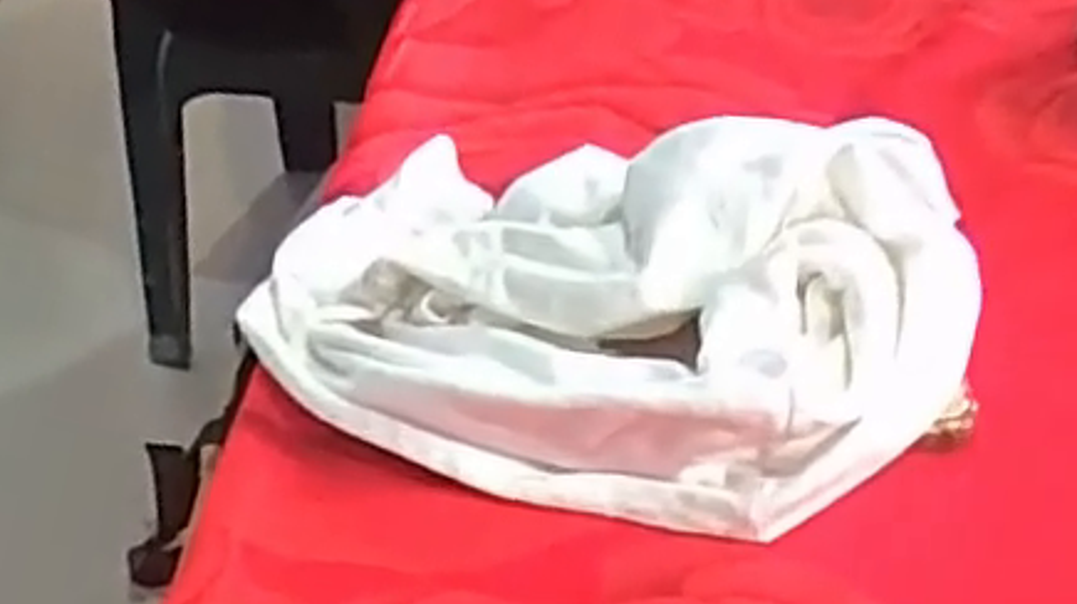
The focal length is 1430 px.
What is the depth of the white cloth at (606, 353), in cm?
44.0
